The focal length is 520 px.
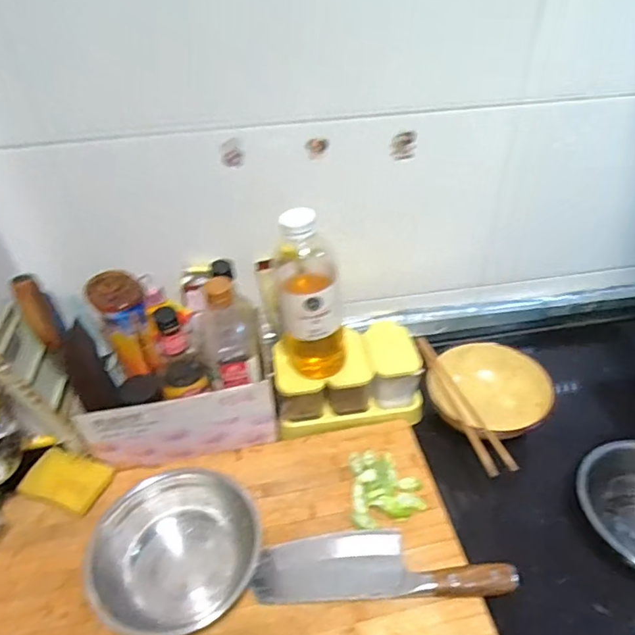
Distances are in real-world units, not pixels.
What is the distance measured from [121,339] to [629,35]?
0.77 metres

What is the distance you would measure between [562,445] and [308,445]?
418 millimetres

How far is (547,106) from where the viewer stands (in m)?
0.69

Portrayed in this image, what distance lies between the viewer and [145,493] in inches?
23.56

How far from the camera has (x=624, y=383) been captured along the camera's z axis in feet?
2.68

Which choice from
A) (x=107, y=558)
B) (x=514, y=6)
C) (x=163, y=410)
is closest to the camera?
(x=107, y=558)

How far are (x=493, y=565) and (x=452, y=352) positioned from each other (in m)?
0.31

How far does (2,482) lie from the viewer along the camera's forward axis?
0.61m

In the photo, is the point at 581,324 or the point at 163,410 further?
the point at 581,324

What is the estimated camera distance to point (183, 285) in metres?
0.73

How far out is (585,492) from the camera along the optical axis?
1.986 ft

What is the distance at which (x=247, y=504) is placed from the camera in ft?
1.92

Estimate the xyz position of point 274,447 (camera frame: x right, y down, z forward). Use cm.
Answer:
(-5.9, 18.1, 72.1)

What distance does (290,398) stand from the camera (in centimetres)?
72.2

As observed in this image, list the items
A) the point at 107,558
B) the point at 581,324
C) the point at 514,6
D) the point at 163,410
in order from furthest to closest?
the point at 581,324, the point at 514,6, the point at 163,410, the point at 107,558

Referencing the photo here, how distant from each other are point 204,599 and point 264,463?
7.05 inches

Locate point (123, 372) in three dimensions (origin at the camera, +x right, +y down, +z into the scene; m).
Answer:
(-0.274, 0.078, 0.737)

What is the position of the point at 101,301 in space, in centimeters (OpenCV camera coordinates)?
(-26.8, -1.9, 65.3)

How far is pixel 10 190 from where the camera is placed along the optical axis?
0.62m

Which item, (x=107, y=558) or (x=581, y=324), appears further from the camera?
(x=581, y=324)

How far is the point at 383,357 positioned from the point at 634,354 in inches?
16.51

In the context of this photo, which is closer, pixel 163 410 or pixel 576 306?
pixel 163 410

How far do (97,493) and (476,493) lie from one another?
1.676ft
